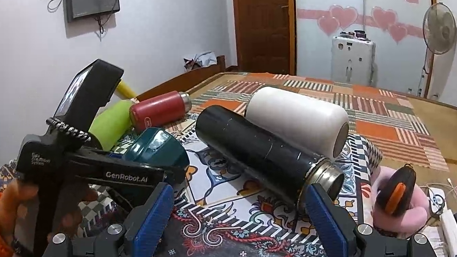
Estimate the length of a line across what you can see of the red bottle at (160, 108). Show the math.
Physical size: about 5.8 cm
Edge pixels: (156, 96), (165, 124)
Size in pixels = sqrt((165 - 156)^2 + (124 - 96)^2) = 29 px
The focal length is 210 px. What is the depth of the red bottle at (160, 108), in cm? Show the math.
Distance from the camera = focal length * physical size / size in pixels = 210 * 5.8 / 29 = 42.0 cm
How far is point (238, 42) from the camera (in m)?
2.843
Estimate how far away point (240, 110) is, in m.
0.922
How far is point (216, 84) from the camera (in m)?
1.298
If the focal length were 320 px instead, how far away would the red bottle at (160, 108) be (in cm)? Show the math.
Distance from the camera = focal length * physical size / size in pixels = 320 * 5.8 / 29 = 64.0 cm
